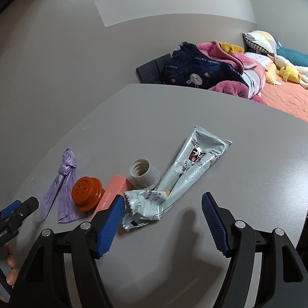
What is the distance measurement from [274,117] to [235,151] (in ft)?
0.349

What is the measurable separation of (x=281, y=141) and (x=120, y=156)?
0.233m

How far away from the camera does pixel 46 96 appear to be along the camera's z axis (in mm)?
277

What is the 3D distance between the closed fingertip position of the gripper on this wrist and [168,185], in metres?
0.020

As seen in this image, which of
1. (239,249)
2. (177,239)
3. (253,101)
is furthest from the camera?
(253,101)

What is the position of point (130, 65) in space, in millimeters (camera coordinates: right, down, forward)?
(-81, -291, 411)

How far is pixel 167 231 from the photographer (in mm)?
123

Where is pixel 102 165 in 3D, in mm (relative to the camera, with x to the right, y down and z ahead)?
(-81, 17, 216)

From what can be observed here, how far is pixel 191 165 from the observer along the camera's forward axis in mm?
151

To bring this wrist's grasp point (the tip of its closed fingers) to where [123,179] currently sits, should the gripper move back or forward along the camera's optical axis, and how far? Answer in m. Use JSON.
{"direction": "forward", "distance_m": 0.031}

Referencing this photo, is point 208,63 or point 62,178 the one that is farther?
point 208,63

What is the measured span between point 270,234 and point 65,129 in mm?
456

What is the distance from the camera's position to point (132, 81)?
445 millimetres

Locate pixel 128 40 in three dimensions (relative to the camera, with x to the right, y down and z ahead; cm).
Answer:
(-8.9, -36.4, 35.9)

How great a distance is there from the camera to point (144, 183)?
0.152 metres

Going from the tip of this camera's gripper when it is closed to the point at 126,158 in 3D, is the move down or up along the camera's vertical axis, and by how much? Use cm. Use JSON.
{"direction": "up", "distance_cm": 3.4}

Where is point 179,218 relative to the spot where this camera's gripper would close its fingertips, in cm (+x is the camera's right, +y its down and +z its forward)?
(1.5, 2.1, 0.1)

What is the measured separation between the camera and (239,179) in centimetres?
13.1

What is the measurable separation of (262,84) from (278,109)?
0.523ft

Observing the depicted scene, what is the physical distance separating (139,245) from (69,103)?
0.382 m

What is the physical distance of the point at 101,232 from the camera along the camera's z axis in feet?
0.232

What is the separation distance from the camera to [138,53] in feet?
1.328

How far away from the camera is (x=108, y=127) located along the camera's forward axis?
0.287 metres

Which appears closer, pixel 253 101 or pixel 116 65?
pixel 253 101

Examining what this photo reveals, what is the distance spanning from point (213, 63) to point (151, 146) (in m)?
0.366

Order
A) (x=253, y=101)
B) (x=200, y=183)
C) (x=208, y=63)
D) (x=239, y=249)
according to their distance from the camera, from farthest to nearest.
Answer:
(x=208, y=63), (x=253, y=101), (x=200, y=183), (x=239, y=249)

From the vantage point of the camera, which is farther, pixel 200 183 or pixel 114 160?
pixel 114 160
